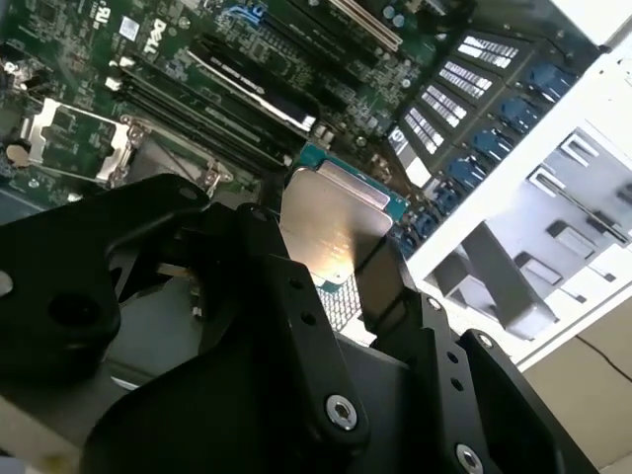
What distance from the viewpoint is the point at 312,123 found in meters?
0.265

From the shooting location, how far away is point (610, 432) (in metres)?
2.182

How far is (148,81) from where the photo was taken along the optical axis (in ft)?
1.004

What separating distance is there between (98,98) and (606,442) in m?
2.994

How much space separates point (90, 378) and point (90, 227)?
30mm

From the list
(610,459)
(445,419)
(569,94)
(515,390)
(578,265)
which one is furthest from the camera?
(610,459)

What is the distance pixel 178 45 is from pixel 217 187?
11.9 cm

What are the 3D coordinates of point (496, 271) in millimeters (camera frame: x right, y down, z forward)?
(157, 30, 338)

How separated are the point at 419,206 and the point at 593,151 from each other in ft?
0.682

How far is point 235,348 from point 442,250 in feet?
0.551

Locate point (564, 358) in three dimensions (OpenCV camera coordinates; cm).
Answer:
(117.0, 57.6, 181.6)

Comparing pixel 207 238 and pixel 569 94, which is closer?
pixel 207 238

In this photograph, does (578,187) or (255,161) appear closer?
(255,161)

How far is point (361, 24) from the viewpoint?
0.913ft

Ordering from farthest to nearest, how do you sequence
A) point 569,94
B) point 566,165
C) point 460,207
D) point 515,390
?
point 566,165, point 460,207, point 569,94, point 515,390

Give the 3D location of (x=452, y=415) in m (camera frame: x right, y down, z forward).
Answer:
(0.026, 0.034, 0.074)

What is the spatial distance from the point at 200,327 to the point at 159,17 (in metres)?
0.264

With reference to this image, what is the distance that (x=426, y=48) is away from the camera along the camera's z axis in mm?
297

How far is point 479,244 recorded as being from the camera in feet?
1.225

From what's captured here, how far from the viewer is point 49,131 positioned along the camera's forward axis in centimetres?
32.9

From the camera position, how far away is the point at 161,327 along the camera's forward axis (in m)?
0.347

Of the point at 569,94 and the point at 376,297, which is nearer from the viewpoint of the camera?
the point at 376,297

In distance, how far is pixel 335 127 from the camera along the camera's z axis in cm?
32.9
